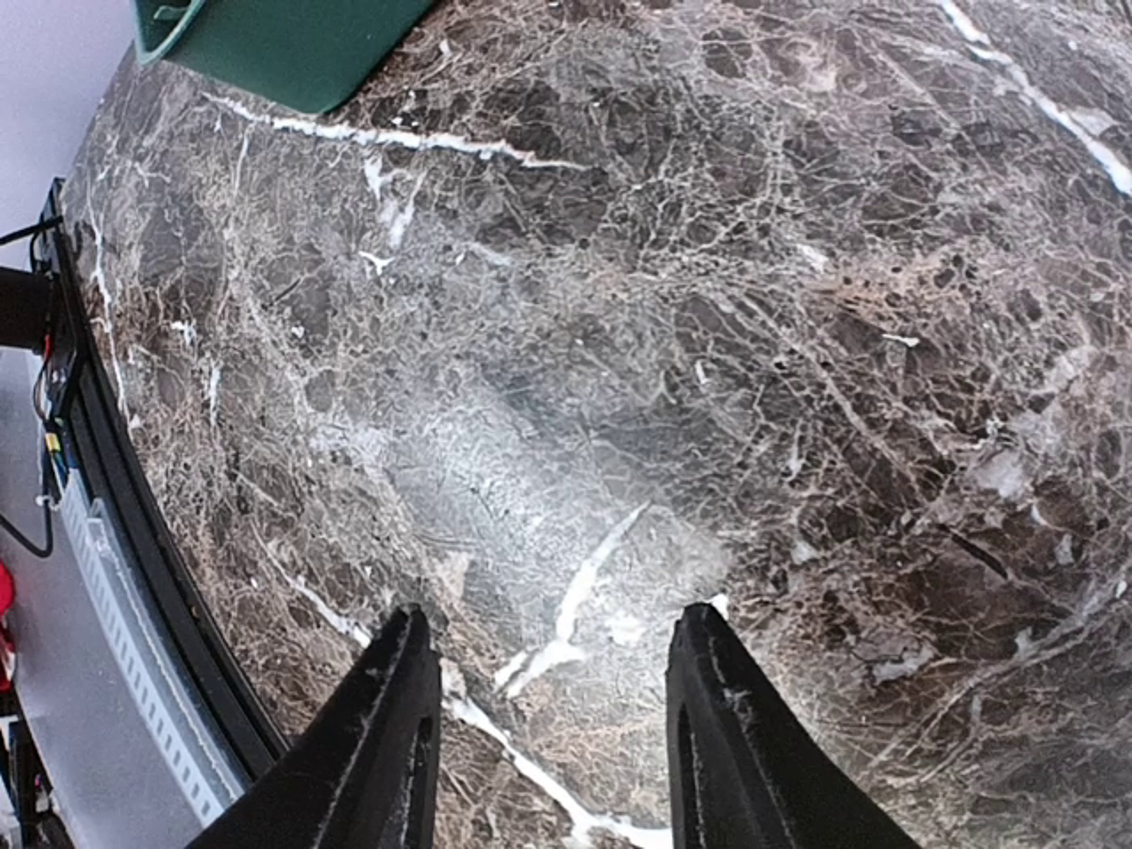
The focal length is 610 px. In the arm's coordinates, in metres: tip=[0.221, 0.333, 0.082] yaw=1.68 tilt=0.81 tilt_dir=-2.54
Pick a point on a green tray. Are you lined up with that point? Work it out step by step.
Green tray: at (305, 53)
Going straight down, the gripper lands at: (686, 570)
Gap right in the picture: about -0.122 m
Gap up in the picture: about 0.175 m
Picture right, in the arm's axes = (cos(yaw), sin(yaw)) = (cos(1.68), sin(1.68)) = (-0.109, 0.994)
Picture up, in the arm's axes = (-sin(yaw), cos(yaw)) = (-0.994, -0.109)
Move = gap right * picture right + gap up * picture up = -0.122 * (-0.109, 0.994) + 0.175 * (-0.994, -0.109) = (-0.161, -0.140) m
Goal = tip + move = (0.221, 0.333) + (-0.161, -0.140) = (0.060, 0.193) m
Length of the move = sqrt((-0.161)^2 + (-0.140)^2) = 0.213 m
Lined up (within 0.02 m)? 0.213 >= 0.02, so no
